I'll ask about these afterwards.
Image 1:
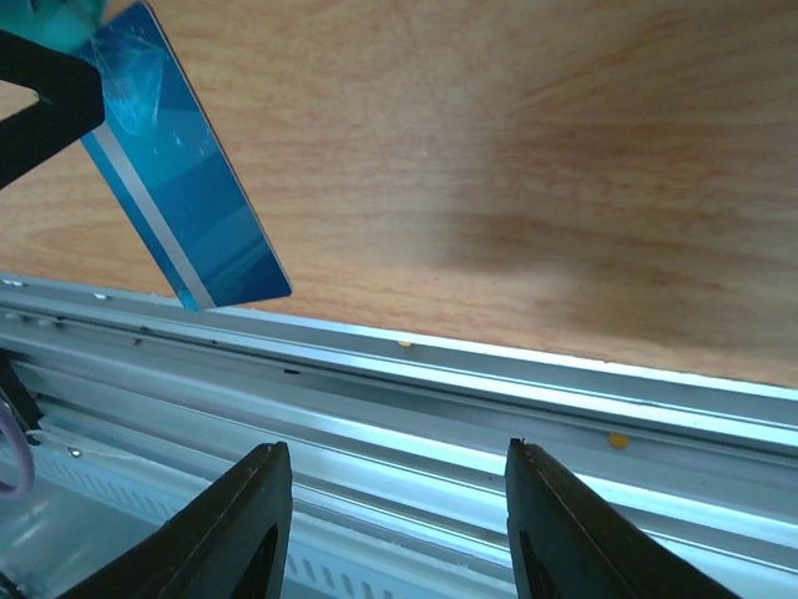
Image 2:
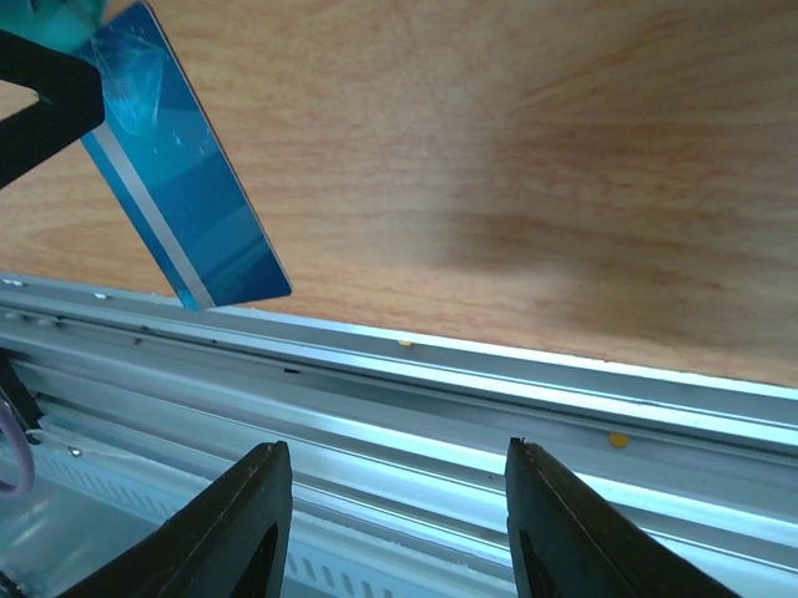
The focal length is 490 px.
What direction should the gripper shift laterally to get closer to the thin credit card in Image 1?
Left.

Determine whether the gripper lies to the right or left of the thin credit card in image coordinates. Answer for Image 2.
Right.

